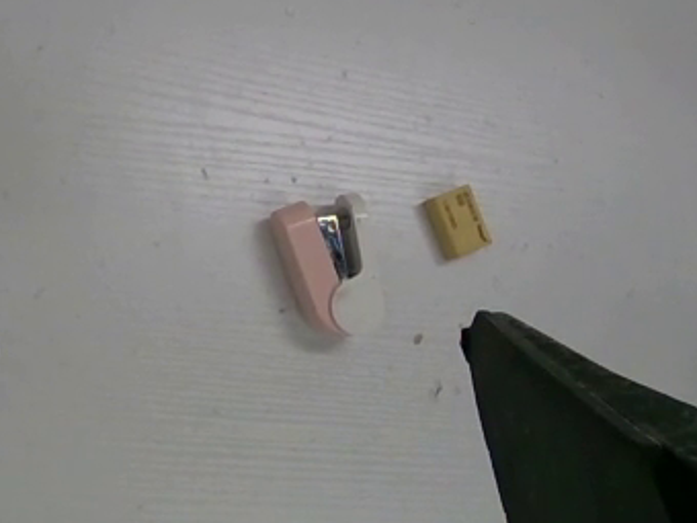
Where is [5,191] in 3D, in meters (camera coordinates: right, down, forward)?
(-0.148, -0.030, 0.332)

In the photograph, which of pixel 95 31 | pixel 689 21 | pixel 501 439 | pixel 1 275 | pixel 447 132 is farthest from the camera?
pixel 689 21

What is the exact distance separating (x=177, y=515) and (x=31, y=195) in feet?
0.502

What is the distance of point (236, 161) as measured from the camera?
37.3cm

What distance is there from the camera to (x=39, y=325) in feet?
1.087

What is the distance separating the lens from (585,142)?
449mm

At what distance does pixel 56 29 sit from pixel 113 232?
0.315 feet

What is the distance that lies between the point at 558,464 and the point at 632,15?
41.9cm

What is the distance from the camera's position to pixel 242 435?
36.0 cm

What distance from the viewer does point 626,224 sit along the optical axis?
45.4cm

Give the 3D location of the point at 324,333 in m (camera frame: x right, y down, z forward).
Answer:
(-0.012, 0.033, 0.374)

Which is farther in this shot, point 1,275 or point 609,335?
point 609,335

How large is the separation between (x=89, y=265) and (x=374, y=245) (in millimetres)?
136

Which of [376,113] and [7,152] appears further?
[376,113]

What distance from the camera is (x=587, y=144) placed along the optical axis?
0.450 m

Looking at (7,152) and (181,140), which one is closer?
(7,152)

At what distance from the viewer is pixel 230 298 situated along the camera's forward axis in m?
0.365

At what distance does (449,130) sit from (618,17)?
0.133m

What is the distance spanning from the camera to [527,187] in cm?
43.2

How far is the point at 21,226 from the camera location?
33.3 cm

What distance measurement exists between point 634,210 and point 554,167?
0.178 ft

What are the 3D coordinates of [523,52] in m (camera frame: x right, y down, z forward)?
(0.093, -0.113, 0.441)

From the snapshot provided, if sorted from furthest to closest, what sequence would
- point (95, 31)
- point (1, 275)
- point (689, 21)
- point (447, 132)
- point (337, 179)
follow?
point (689, 21) → point (447, 132) → point (337, 179) → point (95, 31) → point (1, 275)
